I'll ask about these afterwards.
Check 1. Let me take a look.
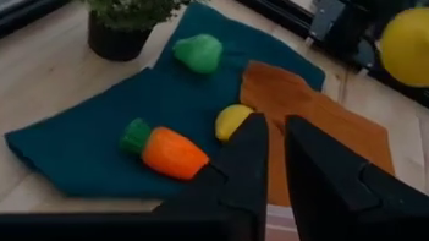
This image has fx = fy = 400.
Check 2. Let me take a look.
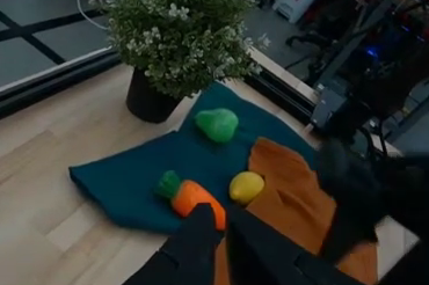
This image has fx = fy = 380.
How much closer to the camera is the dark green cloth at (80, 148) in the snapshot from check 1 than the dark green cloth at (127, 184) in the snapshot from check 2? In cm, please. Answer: 6.3 cm
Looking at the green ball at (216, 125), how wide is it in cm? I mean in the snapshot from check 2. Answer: about 5.9 cm
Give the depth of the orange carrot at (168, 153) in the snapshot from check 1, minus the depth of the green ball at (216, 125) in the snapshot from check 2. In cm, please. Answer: -17.5 cm
